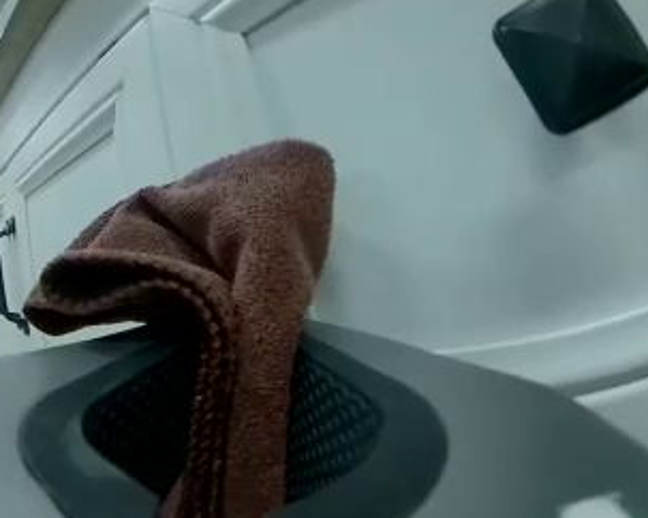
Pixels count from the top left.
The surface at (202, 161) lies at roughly 11.9 cm from the camera.
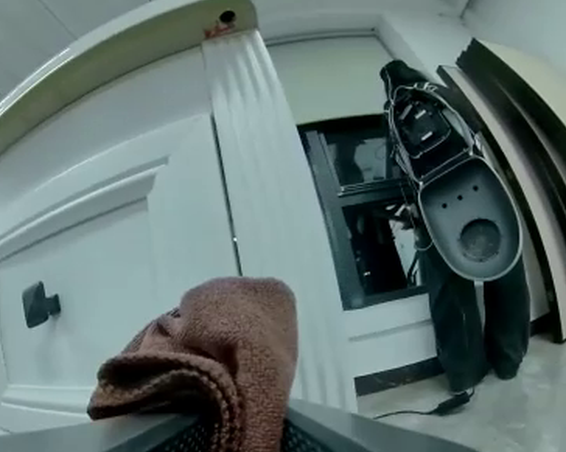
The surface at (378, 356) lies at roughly 93.3 cm from the camera.
